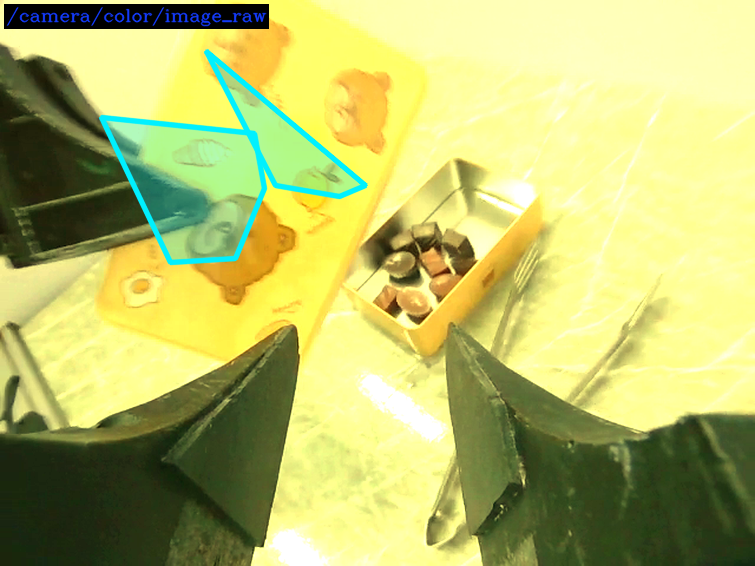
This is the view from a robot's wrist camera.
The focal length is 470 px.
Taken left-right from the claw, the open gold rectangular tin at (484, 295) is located 0.096 m right.
